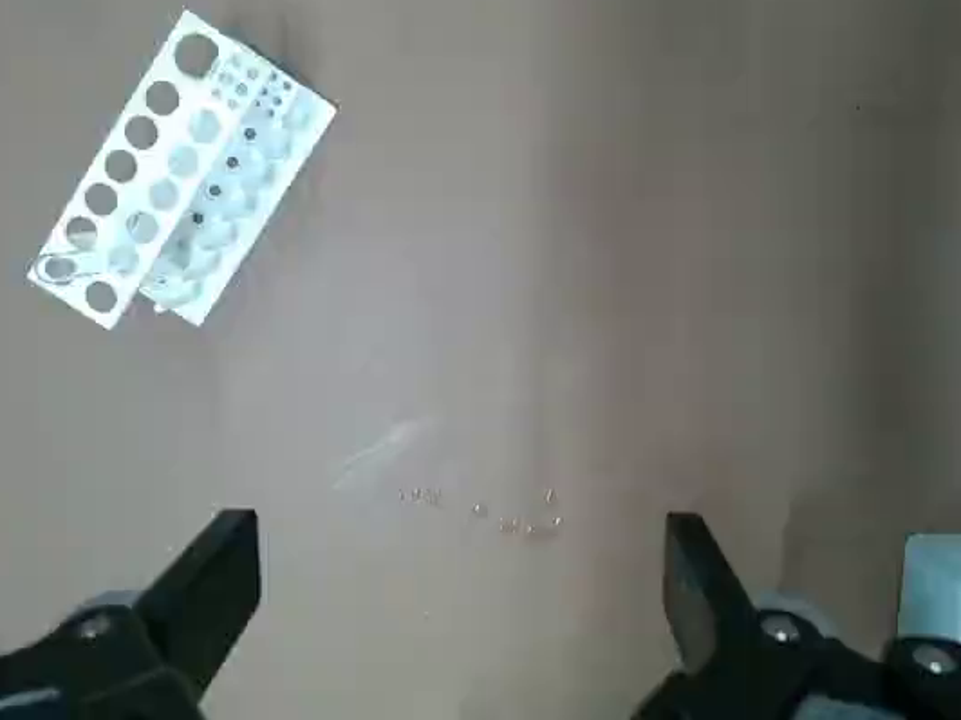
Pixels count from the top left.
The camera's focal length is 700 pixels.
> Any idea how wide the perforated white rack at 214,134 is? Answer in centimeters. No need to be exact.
Something like 14 cm.
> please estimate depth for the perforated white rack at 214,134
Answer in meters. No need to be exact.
The camera is 0.48 m from the perforated white rack at 214,134.
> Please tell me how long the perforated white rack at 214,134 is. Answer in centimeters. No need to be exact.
About 22 cm.
